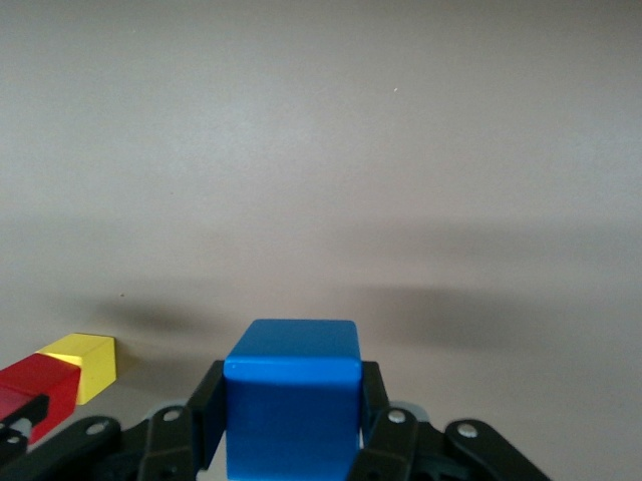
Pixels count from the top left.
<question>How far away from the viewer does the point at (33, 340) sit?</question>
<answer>41 centimetres</answer>
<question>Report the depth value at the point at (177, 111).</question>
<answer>36 centimetres</answer>
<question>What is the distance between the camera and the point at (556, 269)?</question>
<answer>34 centimetres</answer>
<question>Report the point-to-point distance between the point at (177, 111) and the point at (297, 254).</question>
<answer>17 centimetres</answer>
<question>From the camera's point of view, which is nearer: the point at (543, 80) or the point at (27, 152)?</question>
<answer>the point at (543, 80)</answer>
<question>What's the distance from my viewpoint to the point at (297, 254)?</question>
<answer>36 centimetres</answer>
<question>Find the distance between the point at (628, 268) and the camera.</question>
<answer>33 centimetres</answer>
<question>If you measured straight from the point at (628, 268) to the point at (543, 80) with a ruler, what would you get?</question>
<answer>18 centimetres</answer>
